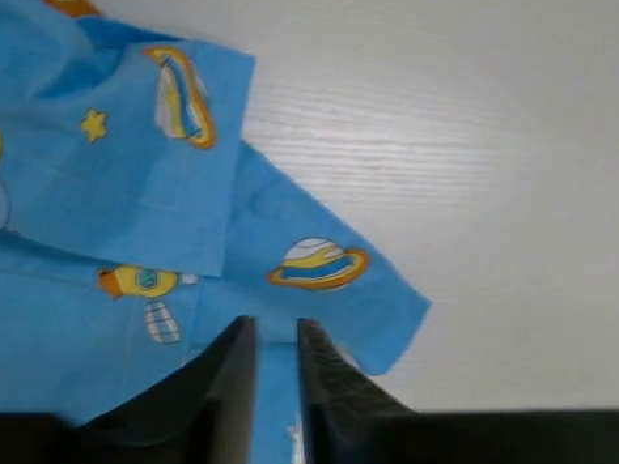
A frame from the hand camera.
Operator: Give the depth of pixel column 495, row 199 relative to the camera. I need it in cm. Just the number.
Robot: 32.6
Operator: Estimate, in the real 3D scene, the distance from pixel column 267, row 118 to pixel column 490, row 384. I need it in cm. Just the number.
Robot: 21.6
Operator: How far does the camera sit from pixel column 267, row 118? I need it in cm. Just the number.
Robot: 29.2
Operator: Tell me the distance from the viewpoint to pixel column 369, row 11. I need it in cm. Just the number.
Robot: 30.9
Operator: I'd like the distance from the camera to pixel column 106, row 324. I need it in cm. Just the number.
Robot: 27.0
